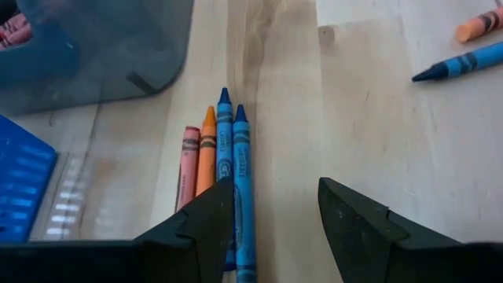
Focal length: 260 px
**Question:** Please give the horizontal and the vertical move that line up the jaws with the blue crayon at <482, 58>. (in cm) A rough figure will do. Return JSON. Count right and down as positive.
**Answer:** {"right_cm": 9, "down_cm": -5}

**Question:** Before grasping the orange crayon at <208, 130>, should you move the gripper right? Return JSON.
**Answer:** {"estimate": false}

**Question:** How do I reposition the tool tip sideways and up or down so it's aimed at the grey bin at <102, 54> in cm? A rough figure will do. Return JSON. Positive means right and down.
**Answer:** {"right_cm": -8, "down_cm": -5}

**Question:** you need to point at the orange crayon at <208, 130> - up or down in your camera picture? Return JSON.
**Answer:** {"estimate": "up"}

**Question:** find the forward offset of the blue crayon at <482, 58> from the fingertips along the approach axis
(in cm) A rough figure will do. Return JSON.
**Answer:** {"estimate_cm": 2}

